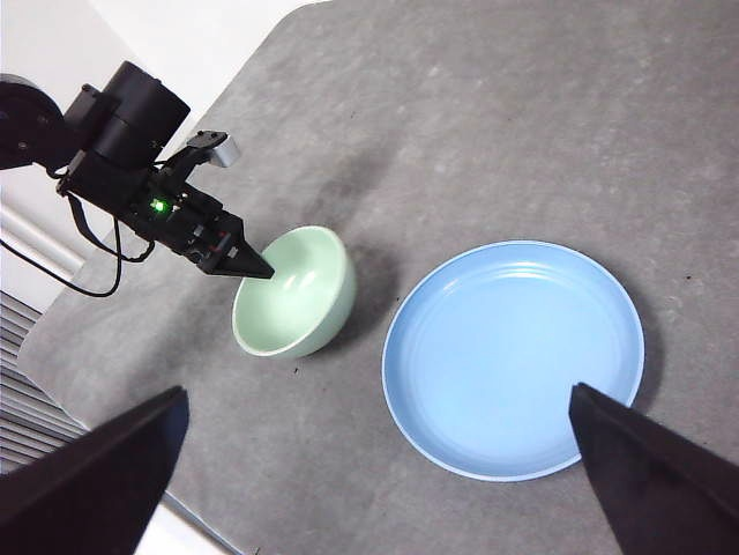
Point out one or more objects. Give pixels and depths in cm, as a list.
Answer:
- blue plate (514,360): 41.0 cm
- green bowl (295,293): 53.0 cm

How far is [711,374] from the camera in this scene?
35.2 cm

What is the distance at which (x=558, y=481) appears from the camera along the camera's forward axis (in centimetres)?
35.7

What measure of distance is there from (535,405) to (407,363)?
0.110 meters

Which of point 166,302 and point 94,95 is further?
point 166,302

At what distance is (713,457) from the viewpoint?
0.284 feet

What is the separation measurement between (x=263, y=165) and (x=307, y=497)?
46.0cm

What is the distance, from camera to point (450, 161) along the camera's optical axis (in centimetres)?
57.2

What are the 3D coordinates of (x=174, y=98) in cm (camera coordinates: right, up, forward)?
(-16.6, 14.4, 42.6)

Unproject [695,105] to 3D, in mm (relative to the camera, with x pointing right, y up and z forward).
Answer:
(287, 154, 474)

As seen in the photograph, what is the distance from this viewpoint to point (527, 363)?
0.404m

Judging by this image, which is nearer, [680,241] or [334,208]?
[680,241]

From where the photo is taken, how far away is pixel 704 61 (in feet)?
1.631

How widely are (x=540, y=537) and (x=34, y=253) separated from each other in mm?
1397

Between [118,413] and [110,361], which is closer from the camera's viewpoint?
[118,413]

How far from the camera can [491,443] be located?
38.2cm

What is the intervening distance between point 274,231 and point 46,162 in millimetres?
266

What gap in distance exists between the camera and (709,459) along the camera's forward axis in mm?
85
